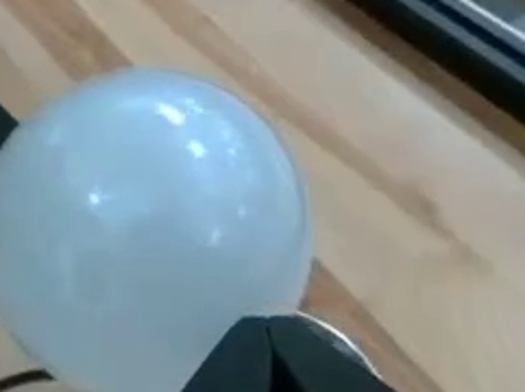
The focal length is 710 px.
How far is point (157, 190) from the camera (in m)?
0.12
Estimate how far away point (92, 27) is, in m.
0.37
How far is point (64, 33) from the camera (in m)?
0.37
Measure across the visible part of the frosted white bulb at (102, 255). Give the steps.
True span ≈ 6.0 cm
Edges: (5, 325), (275, 133)
Span in the image = √((275 - 5)² + (325 - 133)²) = 331 px
